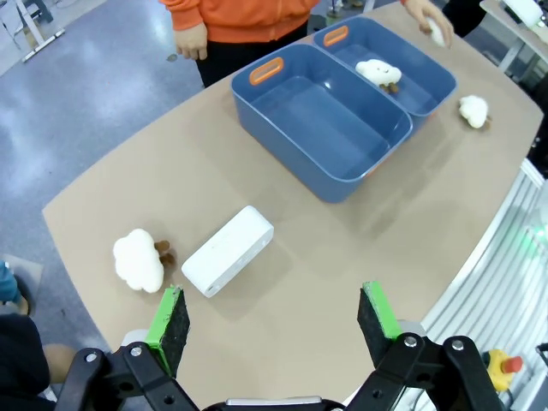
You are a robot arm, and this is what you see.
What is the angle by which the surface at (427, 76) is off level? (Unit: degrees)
87°.
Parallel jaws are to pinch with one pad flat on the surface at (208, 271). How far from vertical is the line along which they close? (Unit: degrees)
7°.
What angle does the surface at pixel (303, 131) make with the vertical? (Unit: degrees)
89°.
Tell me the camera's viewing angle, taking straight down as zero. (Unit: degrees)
24°.
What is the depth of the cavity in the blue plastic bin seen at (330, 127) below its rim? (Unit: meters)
0.083 metres.
